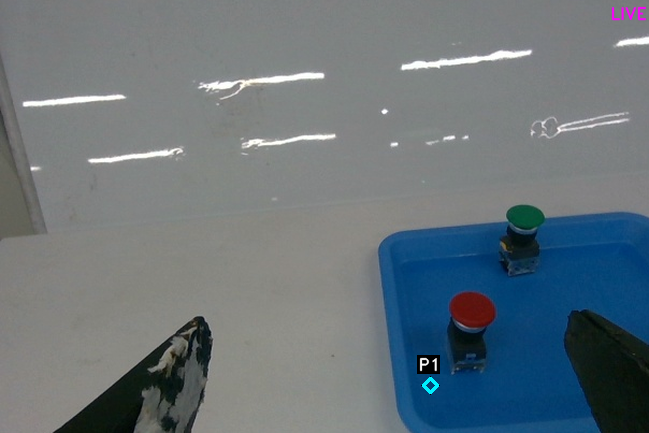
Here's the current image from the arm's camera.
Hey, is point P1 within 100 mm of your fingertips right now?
no
